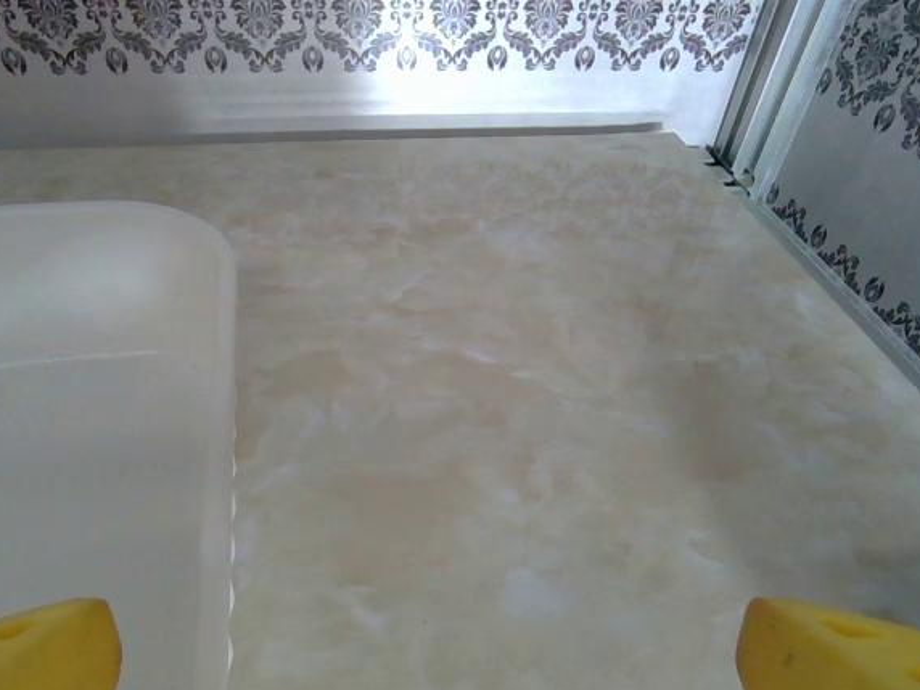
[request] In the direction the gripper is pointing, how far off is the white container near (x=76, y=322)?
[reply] 15.8cm
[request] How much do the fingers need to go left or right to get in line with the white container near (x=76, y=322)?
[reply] 13.3cm left
